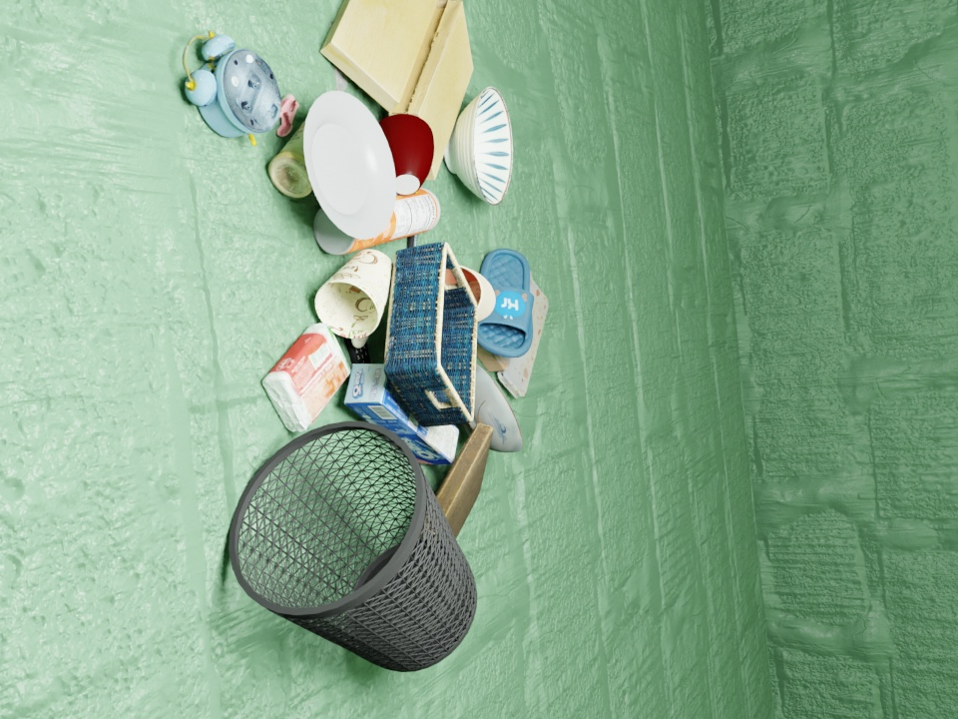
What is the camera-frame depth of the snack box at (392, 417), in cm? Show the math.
Opposite edges: (349, 374), (455, 455)
Physical span parallel to the image plane ≈ 17.4 cm
Span in the image = √((455 - 349)² + (455 - 374)²) = 133 px
Focal length ≈ 920 px
Distance = focal length · physical span / span in the image = 920 · 17.4 / 133 = 120.4 cm
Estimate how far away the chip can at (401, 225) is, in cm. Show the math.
Opposite edges: (313, 235), (440, 209)
Physical span parallel to the image plane ≈ 16.8 cm
Span in the image = √((440 - 313)² + (235 - 209)²) = 130 px
Distance = focal length · physical span / span in the image = 920 · 16.8 / 130 = 118.9 cm
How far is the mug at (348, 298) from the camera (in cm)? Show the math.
Opposite edges: (388, 257), (330, 330)
Physical span parallel to the image plane ≈ 11.5 cm
Span in the image = √((388 - 330)² + (330 - 257)²) = 93 px
Distance = focal length · physical span / span in the image = 920 · 11.5 / 93 = 113.8 cm
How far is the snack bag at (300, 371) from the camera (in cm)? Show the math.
Opposite edges: (337, 340), (277, 412)
Physical span parallel to the image plane ≈ 11.0 cm
Span in the image = √((337 - 277)² + (412 - 340)²) = 94 px
Distance = focal length · physical span / span in the image = 920 · 11.0 / 94 = 107.7 cm
